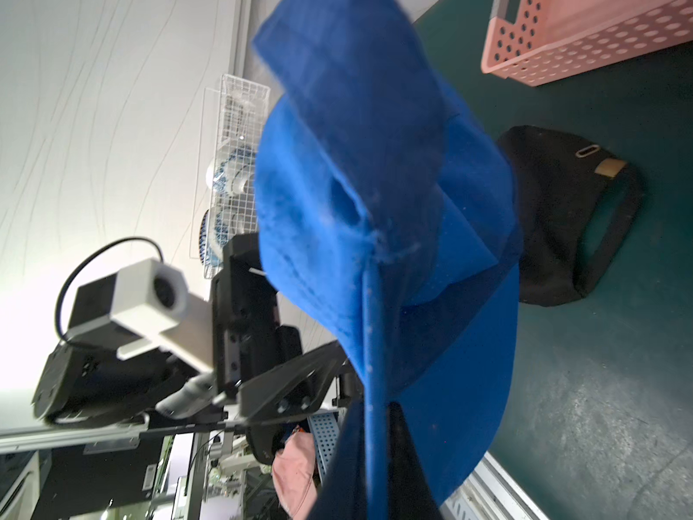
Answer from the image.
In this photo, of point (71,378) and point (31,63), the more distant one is point (31,63).
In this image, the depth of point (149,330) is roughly 201 mm.
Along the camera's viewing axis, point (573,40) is 254 mm out.
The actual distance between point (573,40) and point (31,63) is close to 844 mm.
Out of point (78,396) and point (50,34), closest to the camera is point (78,396).
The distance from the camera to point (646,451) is 239 mm.
